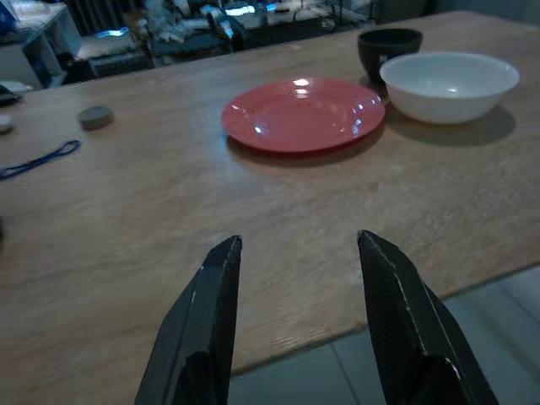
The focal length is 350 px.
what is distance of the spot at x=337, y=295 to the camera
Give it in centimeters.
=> ~24.7 centimeters.
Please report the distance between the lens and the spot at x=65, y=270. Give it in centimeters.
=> ~29.1 centimeters.
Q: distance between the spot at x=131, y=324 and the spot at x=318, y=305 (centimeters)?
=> ~13.4 centimeters.
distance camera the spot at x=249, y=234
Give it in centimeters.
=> ~30.4 centimeters.
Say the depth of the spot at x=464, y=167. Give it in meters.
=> ~0.352 meters.
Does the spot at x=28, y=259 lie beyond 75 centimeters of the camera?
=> No.
